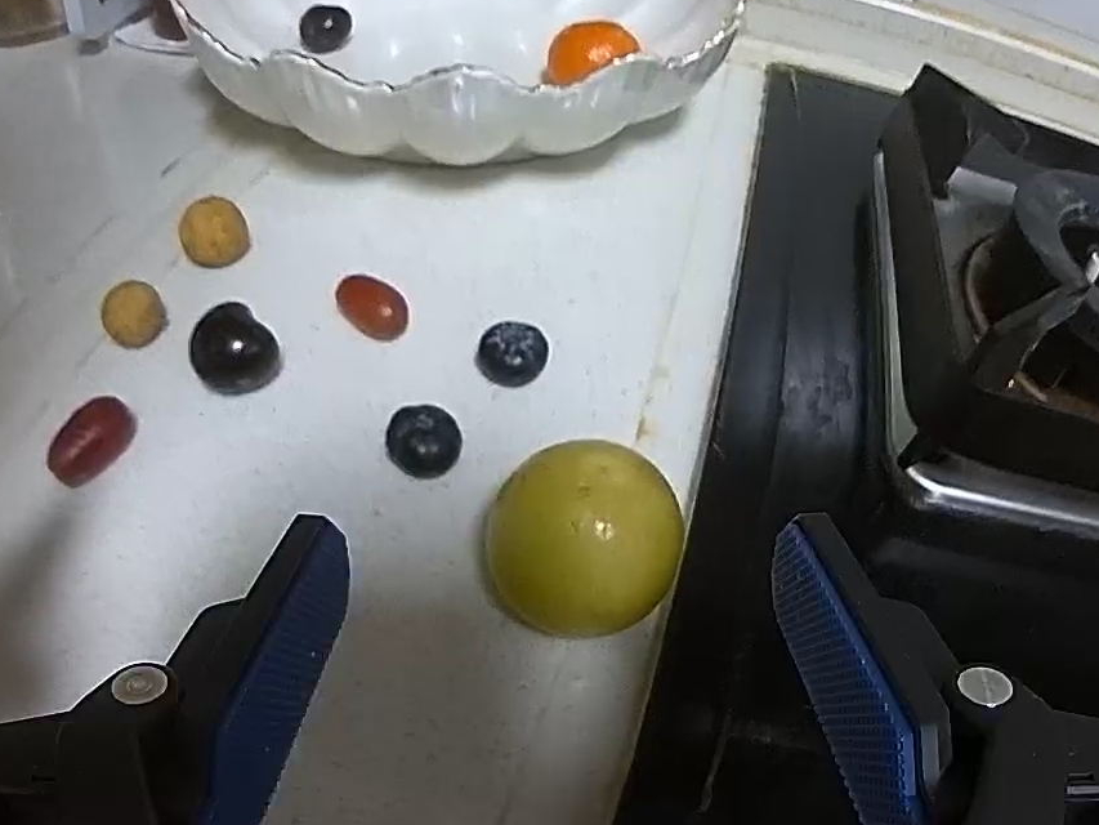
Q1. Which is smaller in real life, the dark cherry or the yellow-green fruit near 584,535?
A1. the dark cherry

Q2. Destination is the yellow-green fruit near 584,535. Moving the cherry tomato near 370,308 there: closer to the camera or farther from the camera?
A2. closer

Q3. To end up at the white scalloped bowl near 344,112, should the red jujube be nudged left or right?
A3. right

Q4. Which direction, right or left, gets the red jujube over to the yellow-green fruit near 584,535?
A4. right

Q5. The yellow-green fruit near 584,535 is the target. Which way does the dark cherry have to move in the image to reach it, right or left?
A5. right

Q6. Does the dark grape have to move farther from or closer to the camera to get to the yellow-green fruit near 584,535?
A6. closer

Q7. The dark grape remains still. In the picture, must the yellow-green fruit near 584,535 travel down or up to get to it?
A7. up

